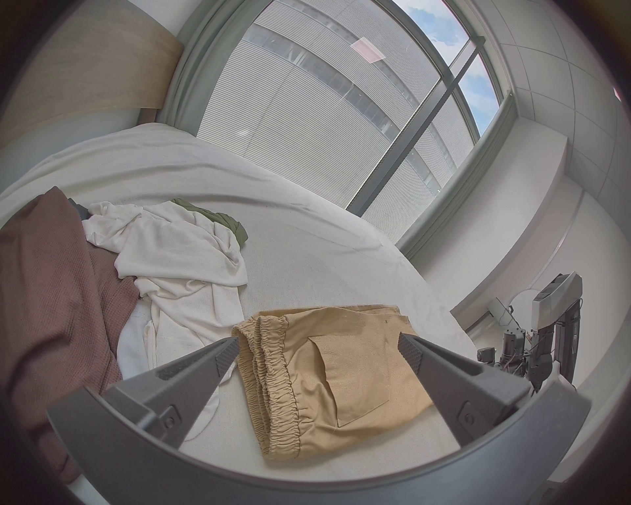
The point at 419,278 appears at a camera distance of 104.6 centimetres.
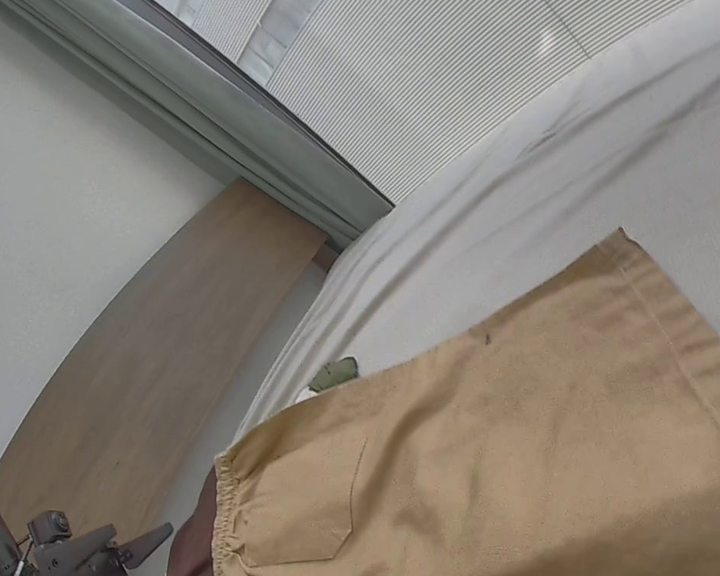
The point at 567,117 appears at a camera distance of 56.6 centimetres.
